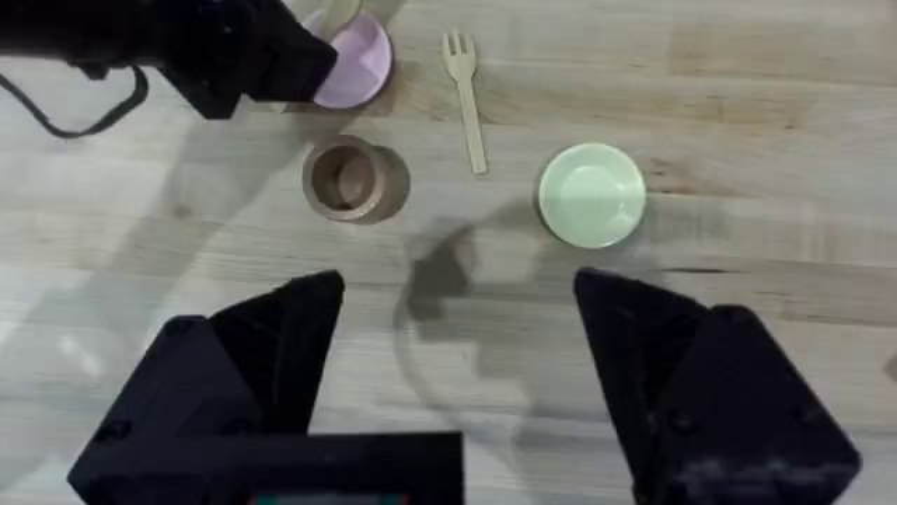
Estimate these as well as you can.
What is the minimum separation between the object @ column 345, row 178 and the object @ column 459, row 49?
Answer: 4.9 cm
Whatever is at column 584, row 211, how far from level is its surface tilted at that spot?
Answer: 2 degrees
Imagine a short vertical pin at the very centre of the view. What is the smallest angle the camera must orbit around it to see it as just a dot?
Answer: 3 degrees
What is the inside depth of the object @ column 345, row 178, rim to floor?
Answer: 5.5 cm
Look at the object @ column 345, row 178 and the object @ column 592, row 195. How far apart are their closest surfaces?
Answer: 10.0 cm
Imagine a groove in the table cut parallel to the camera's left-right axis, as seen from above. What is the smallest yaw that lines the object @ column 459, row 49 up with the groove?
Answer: 85 degrees
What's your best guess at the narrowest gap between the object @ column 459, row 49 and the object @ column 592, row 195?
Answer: 4.1 cm
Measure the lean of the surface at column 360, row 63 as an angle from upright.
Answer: 83 degrees
